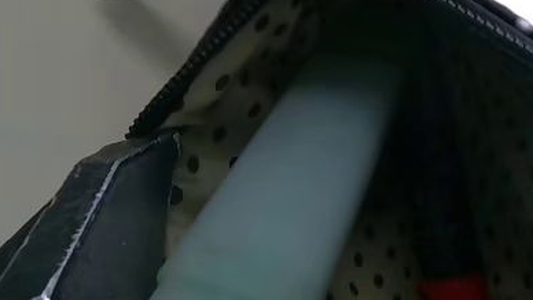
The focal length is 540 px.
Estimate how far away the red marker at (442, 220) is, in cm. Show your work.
Real size ~ 1.3 cm
Edges: (415, 226), (473, 215)
Size in pixels = sqrt((473 - 415)**2 + (226 - 215)**2) = 59 px
Depth = focal length * real size / size in pixels = 540 * 1.3 / 59 = 11.9 cm
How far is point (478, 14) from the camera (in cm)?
7.5
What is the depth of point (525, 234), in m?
0.10
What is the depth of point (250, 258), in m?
0.08
